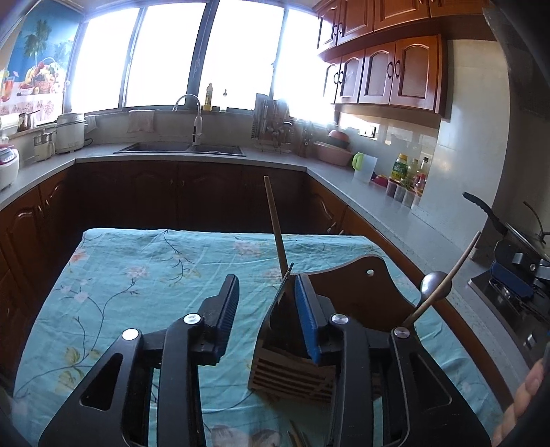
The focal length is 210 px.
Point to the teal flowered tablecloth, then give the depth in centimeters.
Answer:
(144, 275), 33.3 centimeters

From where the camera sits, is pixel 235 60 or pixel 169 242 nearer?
pixel 169 242

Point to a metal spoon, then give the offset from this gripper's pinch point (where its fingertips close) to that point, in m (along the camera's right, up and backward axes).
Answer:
(431, 280), offset (0.166, -0.020, -0.026)

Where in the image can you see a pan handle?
[485,209]

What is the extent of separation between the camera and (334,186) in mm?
891

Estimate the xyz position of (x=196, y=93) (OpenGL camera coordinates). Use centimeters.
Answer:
(-56.3, 109.4, -144.0)

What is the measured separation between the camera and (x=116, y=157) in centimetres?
92.2

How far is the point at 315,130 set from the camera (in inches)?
59.57

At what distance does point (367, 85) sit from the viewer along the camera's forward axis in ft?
3.11

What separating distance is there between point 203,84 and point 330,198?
1.41 m

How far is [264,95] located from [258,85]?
300 millimetres

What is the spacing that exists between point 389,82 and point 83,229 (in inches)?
79.96

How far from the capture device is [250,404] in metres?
0.18

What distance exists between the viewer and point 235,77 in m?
1.45

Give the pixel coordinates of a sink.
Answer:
(179, 148)

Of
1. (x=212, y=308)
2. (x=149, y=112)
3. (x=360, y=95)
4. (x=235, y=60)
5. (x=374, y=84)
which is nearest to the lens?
(x=212, y=308)

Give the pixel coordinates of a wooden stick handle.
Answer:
(275, 227)

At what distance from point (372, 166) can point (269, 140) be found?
0.74 metres

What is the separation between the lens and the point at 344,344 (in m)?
0.06

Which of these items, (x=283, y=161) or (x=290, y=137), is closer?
(x=283, y=161)

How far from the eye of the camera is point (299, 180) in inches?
47.46

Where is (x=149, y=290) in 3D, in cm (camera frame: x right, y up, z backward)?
(-19.4, -10.8, -30.6)

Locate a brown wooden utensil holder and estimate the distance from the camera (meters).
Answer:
(358, 303), 0.174 meters
